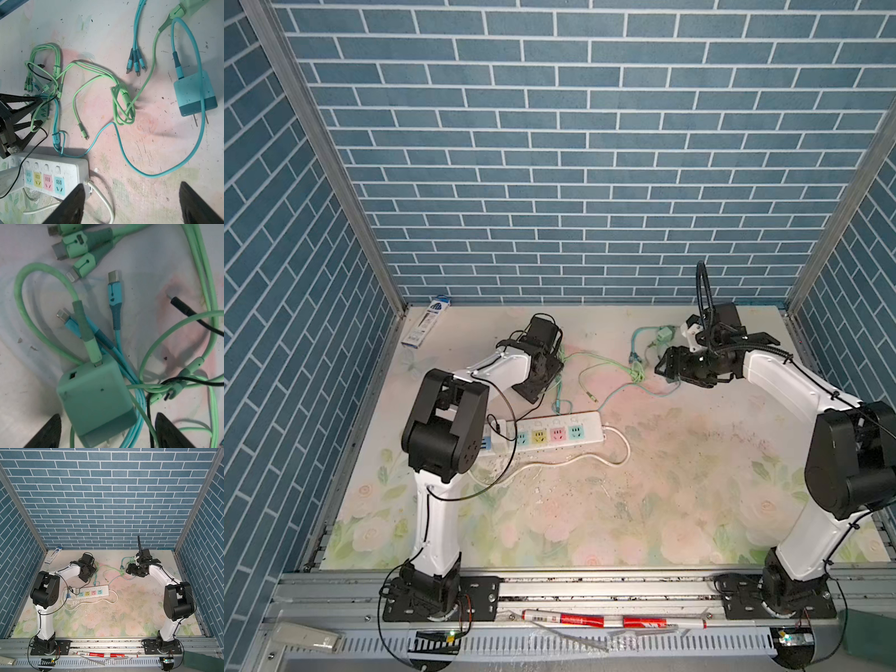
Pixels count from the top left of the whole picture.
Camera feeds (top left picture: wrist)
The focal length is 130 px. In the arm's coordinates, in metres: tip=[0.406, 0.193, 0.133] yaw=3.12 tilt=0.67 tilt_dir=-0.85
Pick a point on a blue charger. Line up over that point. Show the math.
Blue charger: pixel (194, 92)
Where the gripper would land: (164, 151)
Gap right in the picture ~ 0.042 m
Gap up in the picture ~ 0.078 m
Picture right, in the arm's axes = (cos(yaw), sin(yaw)) = (cos(3.12), sin(3.12)) = (-1.000, 0.022)
Picture up, in the arm's axes = (-sin(yaw), cos(yaw)) = (-0.022, -1.000)
Move = gap right * picture right + gap up * picture up = 0.042 * (-1.000, 0.022) + 0.078 * (-0.022, -1.000) = (-0.044, -0.077) m
New position = tip + move = (0.406, 0.193) + (-0.044, -0.077) = (0.362, 0.116) m
Length of the move = sqrt((-0.044)**2 + (-0.077)**2) = 0.089 m
Lined up to begin with (within 0.02 m)? 0.089 >= 0.02, so no
